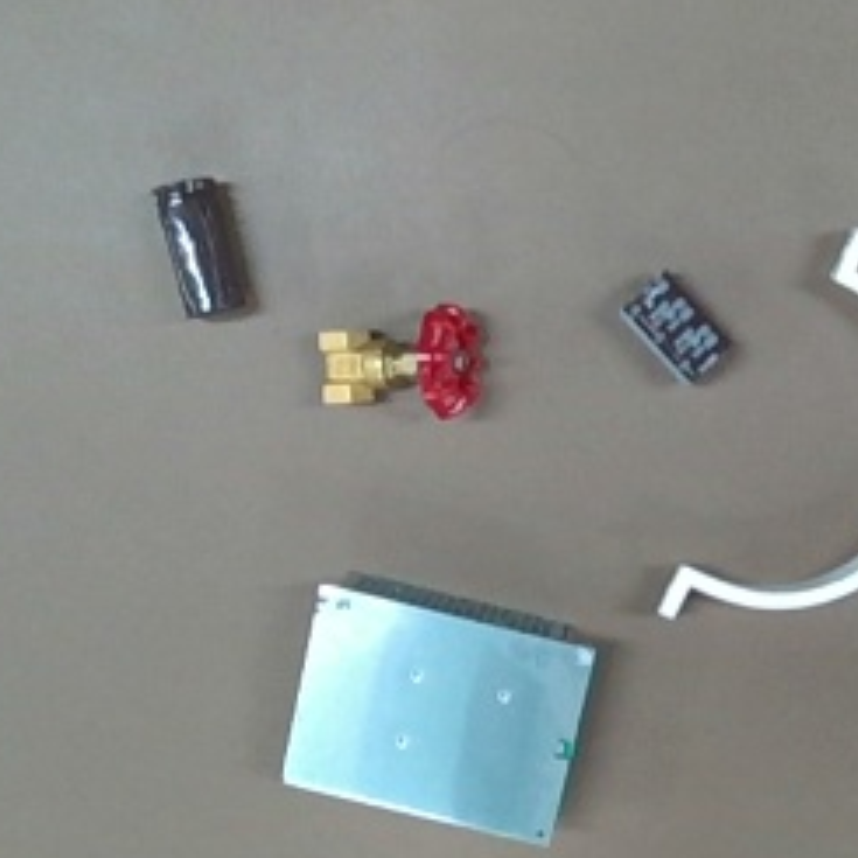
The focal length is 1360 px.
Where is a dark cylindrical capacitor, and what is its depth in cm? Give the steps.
Pixel: (194, 204)
Edges: (185, 179), (222, 318)
Span in pixels = sqrt((222 - 185)^2 + (318 - 179)^2) = 144 px
Real span: about 6.5 cm
Depth = focal length * real span / span in pixels = 1360 * 6.5 / 144 = 61.4 cm
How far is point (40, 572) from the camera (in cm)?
66.6
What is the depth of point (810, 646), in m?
0.65
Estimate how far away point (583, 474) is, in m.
0.65
